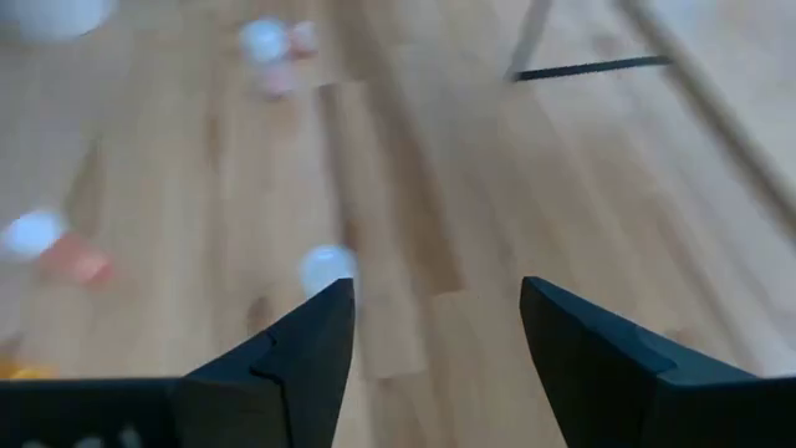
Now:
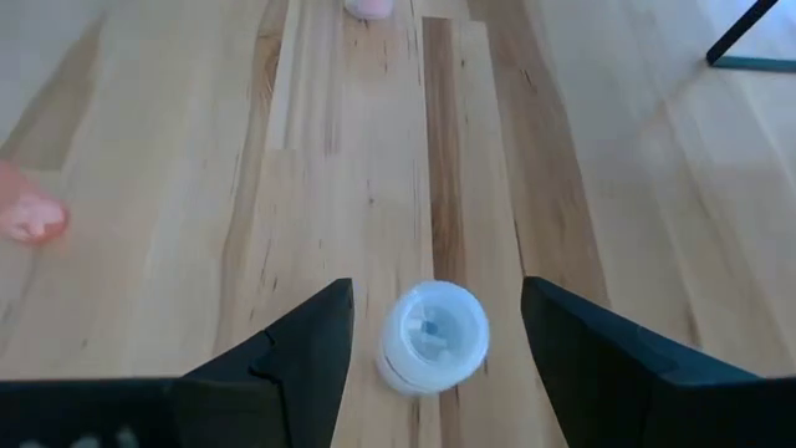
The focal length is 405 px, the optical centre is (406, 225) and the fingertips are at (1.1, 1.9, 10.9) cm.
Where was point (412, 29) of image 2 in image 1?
[311, 96]
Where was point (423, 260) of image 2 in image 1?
[337, 243]
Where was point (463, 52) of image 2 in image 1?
[345, 107]
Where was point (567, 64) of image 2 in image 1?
[419, 100]
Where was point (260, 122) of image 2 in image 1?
[217, 177]
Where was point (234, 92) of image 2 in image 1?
[197, 161]
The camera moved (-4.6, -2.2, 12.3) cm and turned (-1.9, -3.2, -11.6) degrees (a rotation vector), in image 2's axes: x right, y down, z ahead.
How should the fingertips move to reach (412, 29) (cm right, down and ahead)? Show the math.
Match in image 1: (311, 96)
Lens distortion: small
With the camera's turn undone = (311, 96) rotated by (1.9, 3.2, 11.6) degrees = (363, 68)
Disparity in x = 363 - 412 = -49 px
Pixels from centre = 363 - 406 = -43 px
Depth = (focal length × move right - pixels from centre × move ahead) / disparity = (405 × (-4.6) - (-43) × 12.3) / (-49) = (-1863 - (-528.9)) / (-49) = -1334.1 / (-49) = 27.2 cm
Right of the camera = (x - centre x) × depth / focal length = (412 - 406) × 27.2 / 405 = 0.4 cm
Down from the camera = (y - centre y) × depth / focal length = (29 - 225) × 27.2 / 405 = -13.2 cm
From the fingertips = (right, down, depth) - fingertips = (0.4, -13.2, 27.2) - (1.1, 1.9, 10.9) = (-0.7, -15.1, 16.3) cm
Would the fingertips close on that exact spot? no
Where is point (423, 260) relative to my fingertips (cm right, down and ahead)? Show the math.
Match in image 1: (337, 243)
Lens distortion: small
With the camera's turn undone = (337, 243) rotated by (1.9, 3.2, 11.6) degrees = (359, 218)
Disparity in x = 359 - 423 = -64 px
Pixels from centre = 359 - 406 = -47 px
Depth = (focal length × move right - pixels from centre × move ahead) / disparity = (405 × (-4.6) - (-47) × 12.3) / (-64) = (-1863 - (-578.1)) / (-64) = -1284.9 / (-64) = 20.1 cm
Right of the camera = (x - centre x) × depth / focal length = (423 - 406) × 20.1 / 405 = 0.8 cm
Down from the camera = (y - centre y) × depth / focal length = (260 - 225) × 20.1 / 405 = 1.7 cm
From the fingertips = (right, down, depth) - fingertips = (0.8, 1.7, 20.1) - (1.1, 1.9, 10.9) = (-0.3, -0.2, 9.2) cm
Would the fingertips close on that exact spot? no
